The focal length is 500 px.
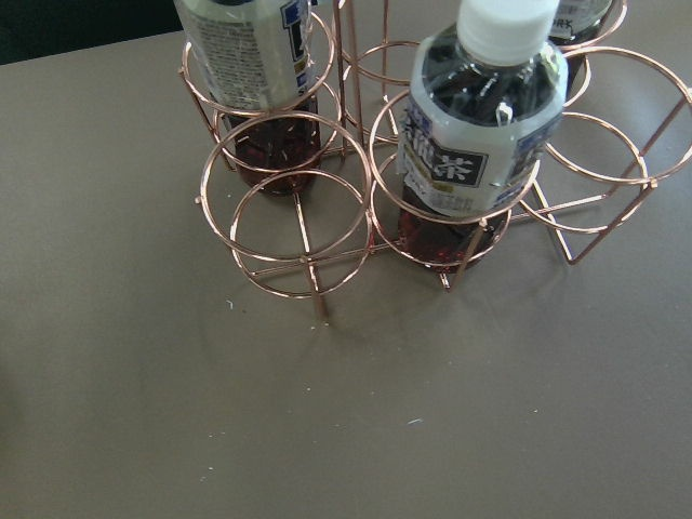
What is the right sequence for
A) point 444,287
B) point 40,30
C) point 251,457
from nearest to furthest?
point 251,457 → point 444,287 → point 40,30

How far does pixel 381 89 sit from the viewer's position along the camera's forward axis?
423 millimetres

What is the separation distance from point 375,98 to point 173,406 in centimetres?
28.3

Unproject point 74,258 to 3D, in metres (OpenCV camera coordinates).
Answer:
(-0.202, -0.003, 0.373)

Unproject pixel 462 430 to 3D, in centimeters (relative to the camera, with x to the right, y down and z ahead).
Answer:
(7.3, 10.7, 31.8)

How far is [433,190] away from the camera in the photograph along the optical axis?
24.8 centimetres

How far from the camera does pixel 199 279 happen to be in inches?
14.32

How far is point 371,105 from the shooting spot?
416 millimetres

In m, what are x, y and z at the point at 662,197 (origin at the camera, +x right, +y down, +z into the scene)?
(0.236, -0.049, 0.375)

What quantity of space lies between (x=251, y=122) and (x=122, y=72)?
0.225 meters

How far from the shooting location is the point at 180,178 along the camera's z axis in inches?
15.57

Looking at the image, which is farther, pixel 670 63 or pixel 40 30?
pixel 40 30

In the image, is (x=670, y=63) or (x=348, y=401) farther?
(x=670, y=63)

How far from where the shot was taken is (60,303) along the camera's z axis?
361 mm

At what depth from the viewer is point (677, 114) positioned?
402mm

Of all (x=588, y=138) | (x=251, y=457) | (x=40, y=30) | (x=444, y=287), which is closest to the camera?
(x=251, y=457)

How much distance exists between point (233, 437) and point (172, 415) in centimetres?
4.3

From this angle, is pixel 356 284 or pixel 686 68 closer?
pixel 356 284

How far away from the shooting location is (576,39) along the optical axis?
0.975 ft

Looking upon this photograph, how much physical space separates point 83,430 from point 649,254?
40.6 cm

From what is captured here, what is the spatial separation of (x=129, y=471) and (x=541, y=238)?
0.320 m

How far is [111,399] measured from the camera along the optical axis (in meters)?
0.334

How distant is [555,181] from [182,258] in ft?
0.941
